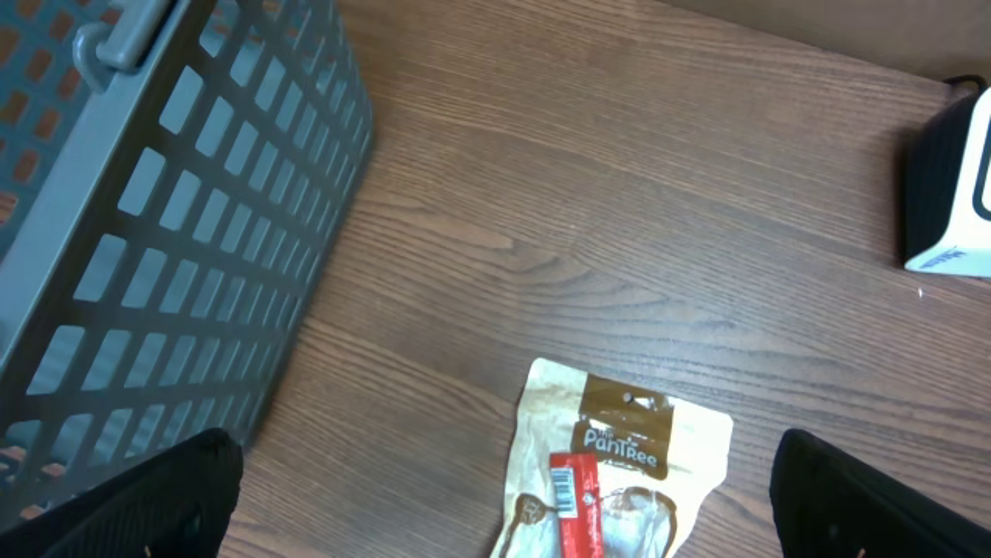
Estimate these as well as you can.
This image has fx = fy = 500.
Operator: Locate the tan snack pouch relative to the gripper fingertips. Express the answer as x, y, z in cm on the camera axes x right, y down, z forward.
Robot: (11.6, 8.3, 27.2)
